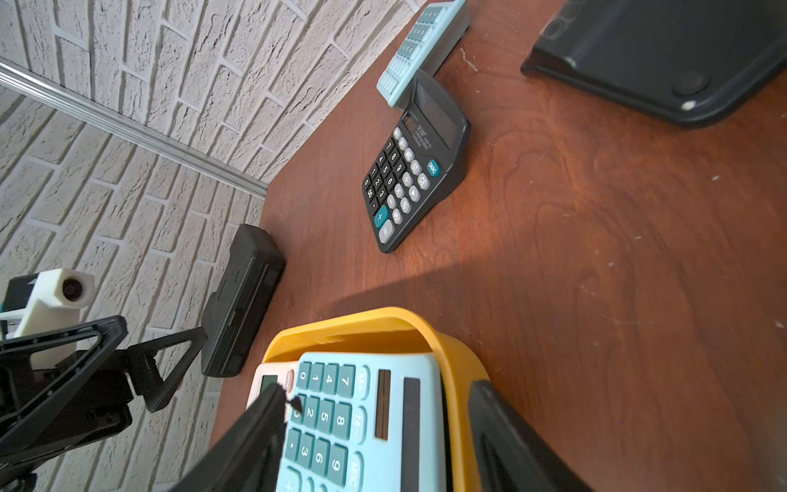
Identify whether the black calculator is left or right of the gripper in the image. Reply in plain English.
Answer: For alignment with the black calculator, the direction of travel is right.
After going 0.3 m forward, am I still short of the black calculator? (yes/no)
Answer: No.
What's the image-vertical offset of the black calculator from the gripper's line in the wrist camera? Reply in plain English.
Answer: To bring the jaws onto the black calculator vertically in the wrist view, the gripper should travel 0.03 m up.
